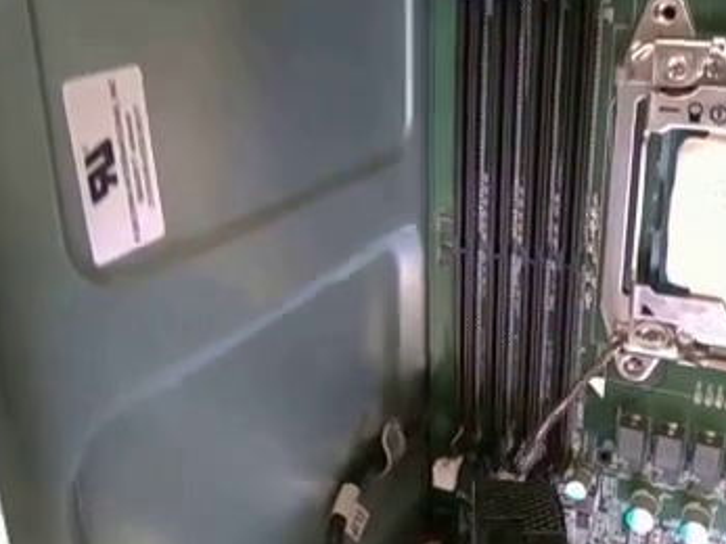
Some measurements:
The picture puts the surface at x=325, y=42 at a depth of 18.4 cm.
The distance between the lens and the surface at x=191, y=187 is 15.4 cm.
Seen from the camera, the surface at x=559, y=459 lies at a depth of 23.8 cm.
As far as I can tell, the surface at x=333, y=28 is 18.6 cm from the camera.
